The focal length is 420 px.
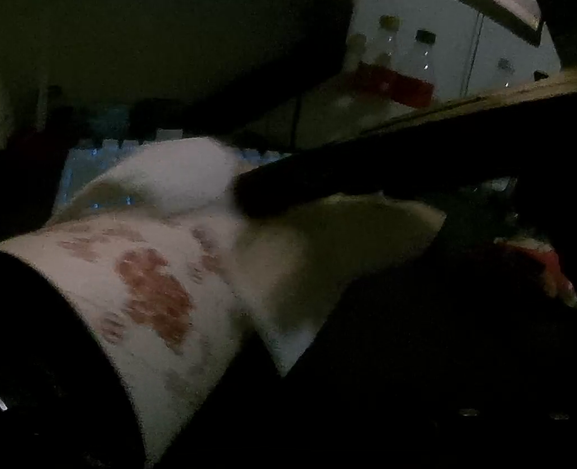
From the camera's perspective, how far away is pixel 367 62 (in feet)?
2.04

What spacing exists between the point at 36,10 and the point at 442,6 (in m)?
0.64

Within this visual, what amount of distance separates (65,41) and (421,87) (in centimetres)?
51.9

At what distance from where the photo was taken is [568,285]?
0.36 metres

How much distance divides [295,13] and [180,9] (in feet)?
0.54

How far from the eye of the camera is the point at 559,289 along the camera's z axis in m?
0.36

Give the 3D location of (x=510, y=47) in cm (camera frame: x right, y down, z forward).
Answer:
(46.6, -39.8, 71.7)

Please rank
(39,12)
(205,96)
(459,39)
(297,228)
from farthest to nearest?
(459,39), (205,96), (39,12), (297,228)

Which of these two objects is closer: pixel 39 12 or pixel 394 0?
pixel 39 12

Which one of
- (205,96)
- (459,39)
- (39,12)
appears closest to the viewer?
(39,12)

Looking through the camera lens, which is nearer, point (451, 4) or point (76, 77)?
point (76, 77)

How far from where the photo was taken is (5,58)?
42.6 cm

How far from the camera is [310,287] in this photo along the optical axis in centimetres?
14.5

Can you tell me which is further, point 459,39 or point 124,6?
point 459,39

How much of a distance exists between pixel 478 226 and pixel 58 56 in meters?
0.61

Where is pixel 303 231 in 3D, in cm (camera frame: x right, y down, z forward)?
(0.5, -0.1, 15.0)

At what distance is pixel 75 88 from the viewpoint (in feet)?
1.60

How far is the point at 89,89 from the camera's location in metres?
0.50

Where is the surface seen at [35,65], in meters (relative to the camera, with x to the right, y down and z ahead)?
(-0.326, -0.238, 0.449)

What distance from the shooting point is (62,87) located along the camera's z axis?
1.571ft

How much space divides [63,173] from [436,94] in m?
0.64

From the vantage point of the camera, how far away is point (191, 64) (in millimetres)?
535

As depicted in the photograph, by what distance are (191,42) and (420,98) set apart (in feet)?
1.15
